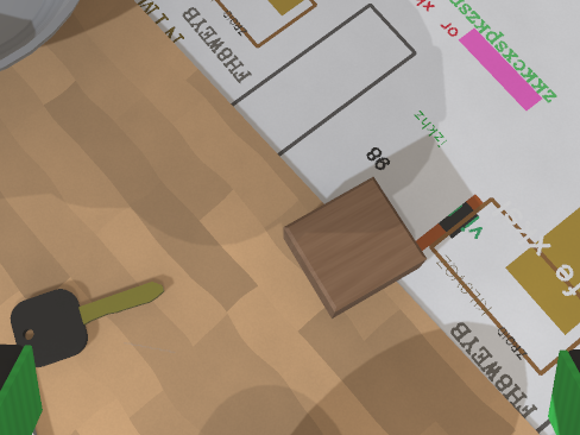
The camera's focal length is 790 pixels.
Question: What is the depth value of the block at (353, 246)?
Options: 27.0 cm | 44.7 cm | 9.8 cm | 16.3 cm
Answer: 27.0 cm

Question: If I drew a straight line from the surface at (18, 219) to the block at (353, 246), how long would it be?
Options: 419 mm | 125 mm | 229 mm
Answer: 125 mm

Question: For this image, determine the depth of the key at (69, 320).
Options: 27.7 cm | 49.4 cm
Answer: 27.7 cm

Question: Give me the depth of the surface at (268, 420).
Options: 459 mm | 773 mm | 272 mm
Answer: 272 mm

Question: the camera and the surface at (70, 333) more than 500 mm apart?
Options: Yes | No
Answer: No

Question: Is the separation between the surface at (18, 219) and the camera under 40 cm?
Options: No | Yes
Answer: Yes

